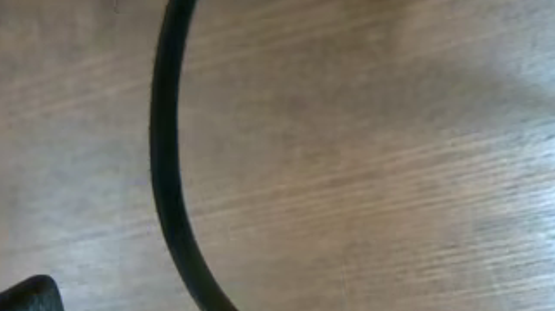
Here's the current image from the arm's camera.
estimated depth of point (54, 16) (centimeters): 15.3
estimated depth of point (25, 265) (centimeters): 20.9
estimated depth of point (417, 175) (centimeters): 15.9
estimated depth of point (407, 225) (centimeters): 16.9
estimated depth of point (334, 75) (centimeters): 14.7
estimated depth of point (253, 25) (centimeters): 14.4
